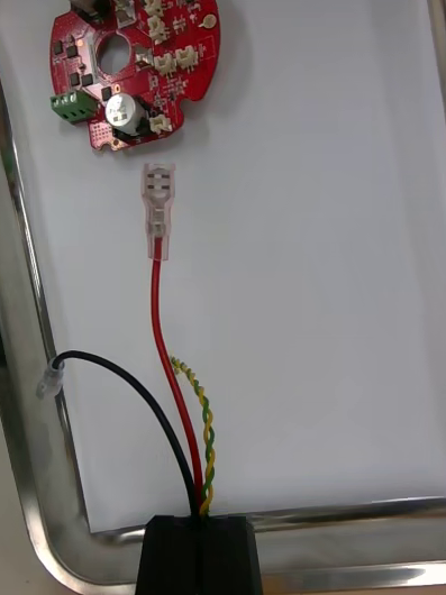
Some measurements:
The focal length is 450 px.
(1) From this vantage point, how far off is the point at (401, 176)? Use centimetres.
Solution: 21 cm
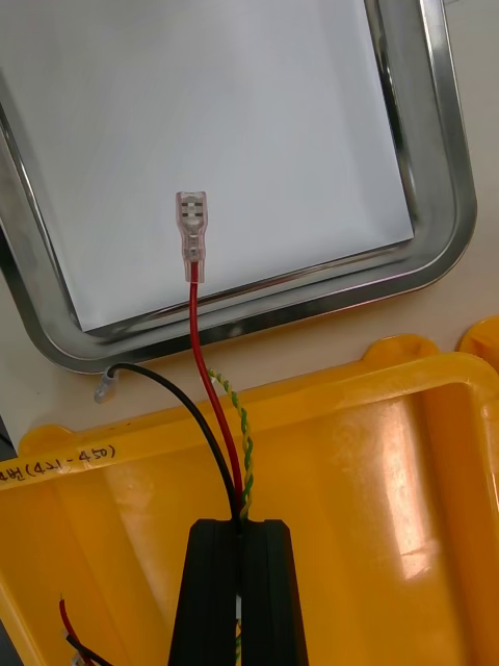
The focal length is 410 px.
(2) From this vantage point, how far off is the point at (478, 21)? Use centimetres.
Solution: 21 cm
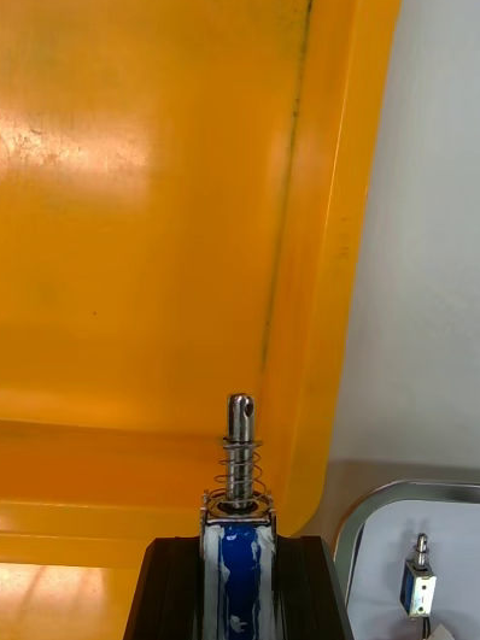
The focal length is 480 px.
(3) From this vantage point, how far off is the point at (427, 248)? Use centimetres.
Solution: 25 cm
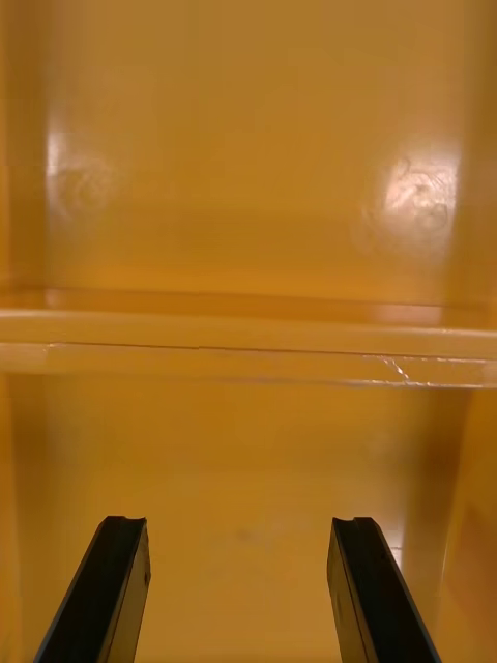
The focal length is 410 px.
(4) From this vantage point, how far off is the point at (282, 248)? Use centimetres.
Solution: 25 cm
